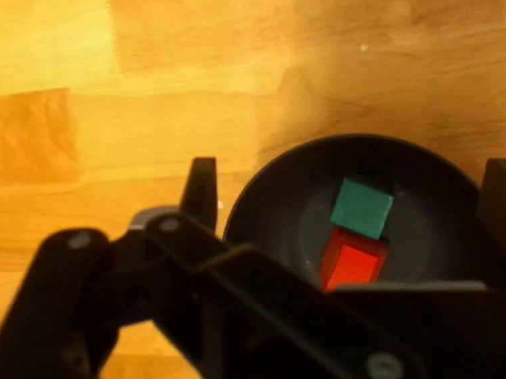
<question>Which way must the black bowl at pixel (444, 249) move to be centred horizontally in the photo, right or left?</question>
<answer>left</answer>
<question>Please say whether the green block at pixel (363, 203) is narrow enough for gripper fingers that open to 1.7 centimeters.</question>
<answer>No.</answer>
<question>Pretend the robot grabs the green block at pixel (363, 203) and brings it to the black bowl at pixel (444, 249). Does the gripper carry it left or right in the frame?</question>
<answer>right</answer>
